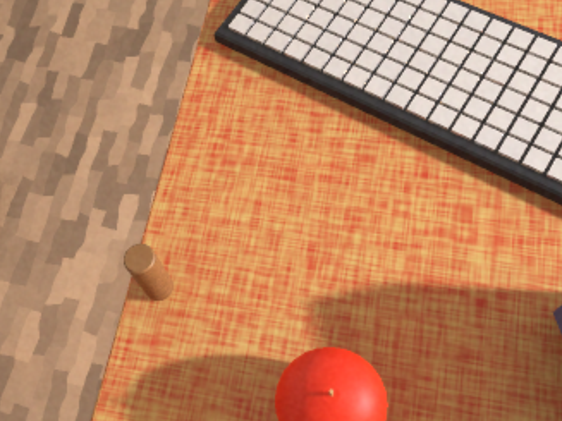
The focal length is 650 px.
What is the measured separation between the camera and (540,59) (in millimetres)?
538

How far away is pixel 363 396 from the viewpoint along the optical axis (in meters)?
0.390

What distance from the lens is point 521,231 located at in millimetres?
495

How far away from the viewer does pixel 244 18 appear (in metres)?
0.573

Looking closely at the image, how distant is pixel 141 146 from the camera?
151.5 cm

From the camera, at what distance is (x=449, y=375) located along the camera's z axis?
1.484 feet

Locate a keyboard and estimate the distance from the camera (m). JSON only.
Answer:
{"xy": [518, 103], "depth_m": 0.522}

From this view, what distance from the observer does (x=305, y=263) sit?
1.616 feet

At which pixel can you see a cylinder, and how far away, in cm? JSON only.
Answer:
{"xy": [148, 272], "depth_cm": 43.2}

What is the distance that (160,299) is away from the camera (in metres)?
0.482
